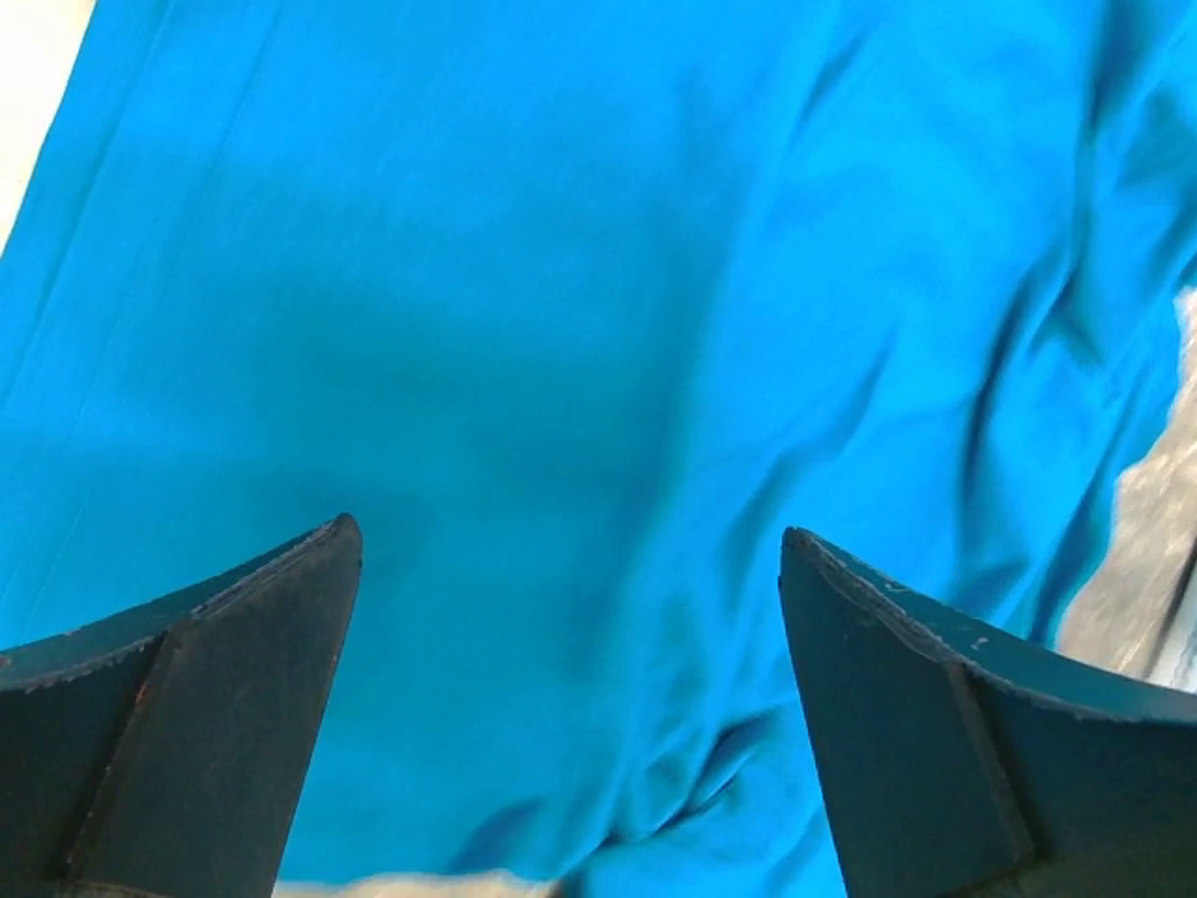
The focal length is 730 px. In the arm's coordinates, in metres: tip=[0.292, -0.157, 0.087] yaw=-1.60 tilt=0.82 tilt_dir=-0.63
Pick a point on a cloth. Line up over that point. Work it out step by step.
Cloth: pixel (595, 294)
Spot straight below the gripper: (445, 463)
Offset right in the picture ≈ 0.048 m
Offset up in the picture ≈ 0.047 m
Picture right, in the arm's axes = (cos(yaw), sin(yaw)) = (cos(-1.60), sin(-1.60)) = (-0.029, -1.000)
Picture up, in the arm's axes = (-sin(yaw), cos(yaw)) = (1.000, -0.029)
Move = offset right · picture right + offset up · picture up = 0.048 · (-0.029, -1.000) + 0.047 · (1.000, -0.029) = (0.046, -0.049) m
Target = tip + move = (0.292, -0.157) + (0.046, -0.049) = (0.338, -0.206) m
Length of the move = √(0.046² + (-0.049)²) = 0.067 m
Lined up before moving (within 0.02 m)? 0.067 ≥ 0.02, so no
